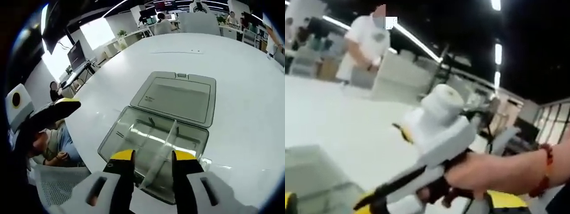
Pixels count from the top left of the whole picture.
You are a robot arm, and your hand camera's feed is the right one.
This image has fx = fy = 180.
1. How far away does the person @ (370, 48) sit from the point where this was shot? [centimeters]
149 centimeters
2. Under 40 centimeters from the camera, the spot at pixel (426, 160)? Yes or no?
Yes
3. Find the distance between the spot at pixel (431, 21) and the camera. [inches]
163 inches
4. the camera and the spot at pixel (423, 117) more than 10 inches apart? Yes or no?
No
